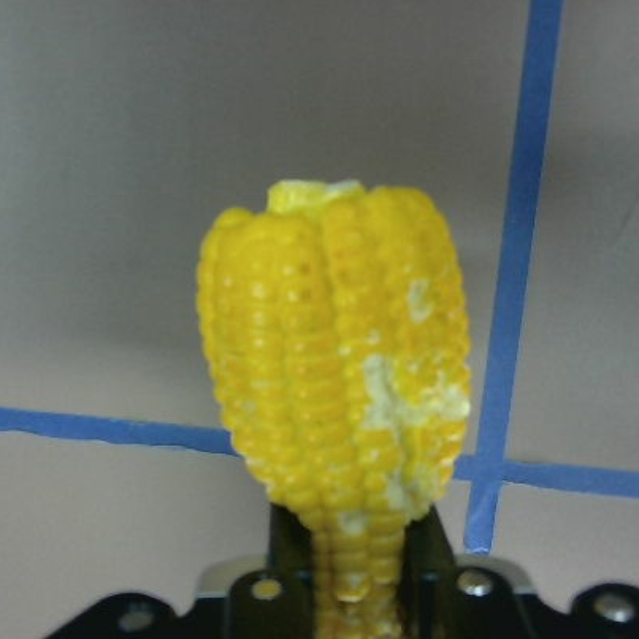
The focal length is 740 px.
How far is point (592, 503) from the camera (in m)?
0.261
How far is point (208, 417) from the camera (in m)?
0.268
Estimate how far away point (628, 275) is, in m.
0.245
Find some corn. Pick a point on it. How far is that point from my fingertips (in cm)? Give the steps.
Where the fingertips would meet: pixel (348, 525), depth ≈ 16.0 cm
Corn: pixel (330, 298), depth ≈ 13.3 cm
Forward = object depth - fingertip depth = 13.3 - 16.0 = -2.7 cm
Right of the fingertips ≈ -0.5 cm
Down from the fingertips ≈ -5.1 cm
Total distance = √(forward² + right² + down²) = √((-2.7)² + (-0.5)² + (-5.1)²) = 5.8 cm
